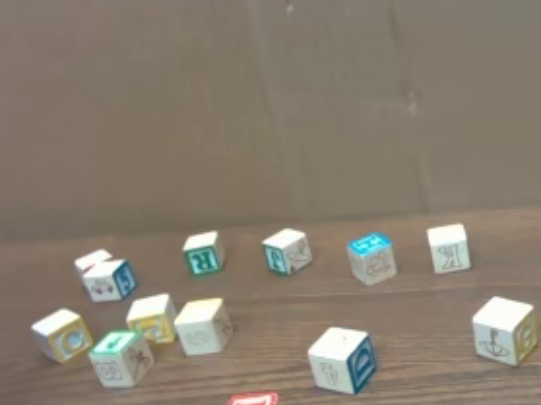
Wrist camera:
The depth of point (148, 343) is 0.532 meters.
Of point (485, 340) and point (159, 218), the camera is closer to point (485, 340).
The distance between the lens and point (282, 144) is 0.681 meters.
